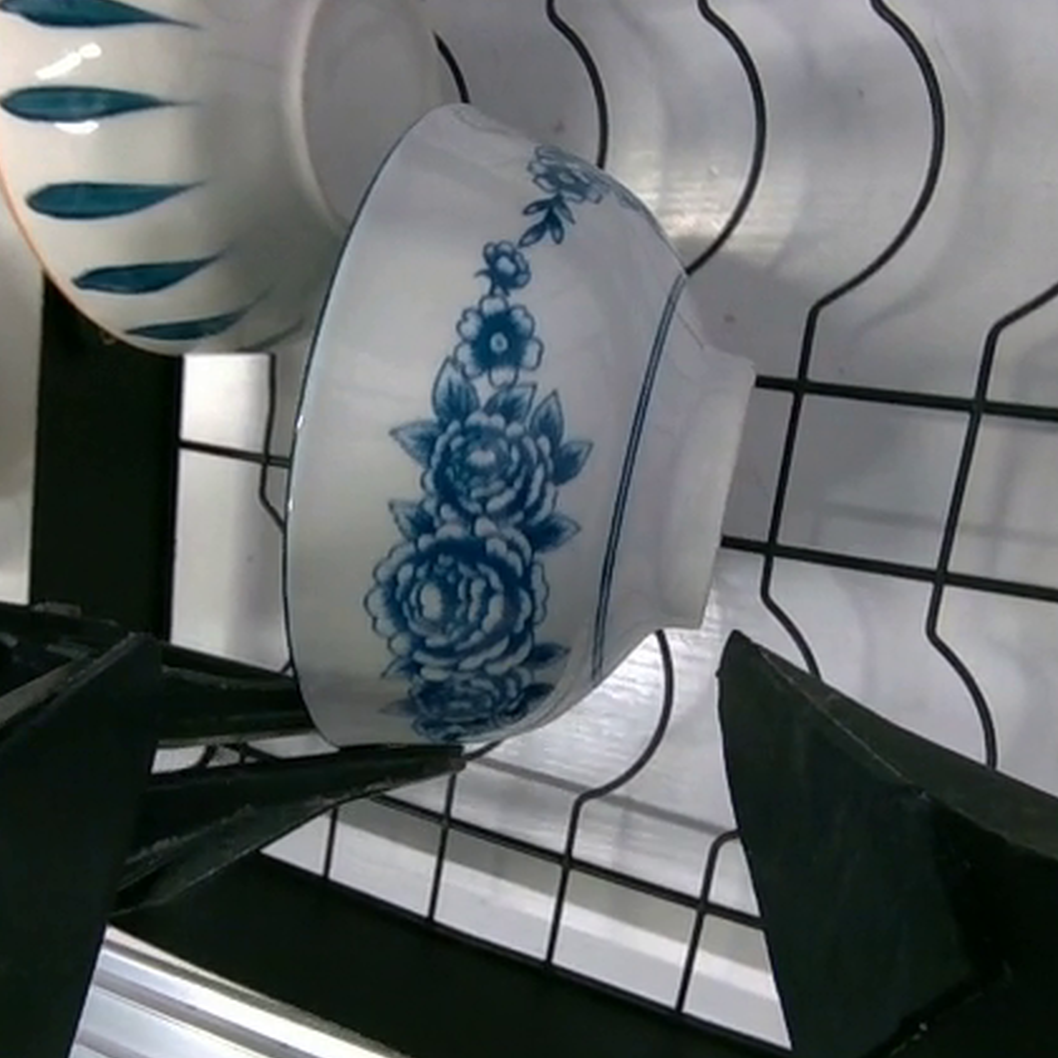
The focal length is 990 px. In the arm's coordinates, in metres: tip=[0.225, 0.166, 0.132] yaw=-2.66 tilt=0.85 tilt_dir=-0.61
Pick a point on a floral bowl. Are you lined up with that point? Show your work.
Floral bowl: at (520, 432)
Where the gripper would land if it went straight down: (661, 557)
Error right in the picture ≈ 0.009 m, ignoring height (the point only appears left of the landing spot because of the viewpoint)
Error up in the picture ≈ 0.035 m
Picture right, in the arm's axes = (cos(yaw), sin(yaw)) = (cos(-2.66), sin(-2.66)) = (-0.886, -0.463)
Picture up, in the arm's axes = (-sin(yaw), cos(yaw)) = (0.463, -0.886)
Move = error right × picture right + error up × picture up = 0.009 × (-0.886, -0.463) + 0.035 × (0.463, -0.886) = (0.008, -0.035) m
New position = tip + move = (0.225, 0.166) + (0.008, -0.035) = (0.233, 0.131) m
Distance to move = √(0.008² + (-0.035)²) = 0.036 m
Lined up (within 0.02 m)? 0.036 ≥ 0.02, so no
